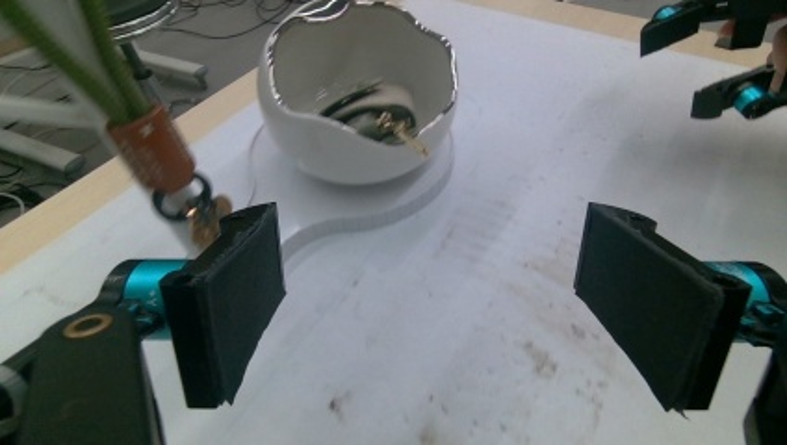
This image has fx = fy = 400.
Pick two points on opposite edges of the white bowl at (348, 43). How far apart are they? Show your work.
True span ≈ 12.8 cm
Edge pixels: (258, 92), (455, 92)
Span in pixels = 455 - 258 = 197 px
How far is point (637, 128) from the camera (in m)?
0.354
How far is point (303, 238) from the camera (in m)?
0.279
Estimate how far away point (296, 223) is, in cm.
27.9
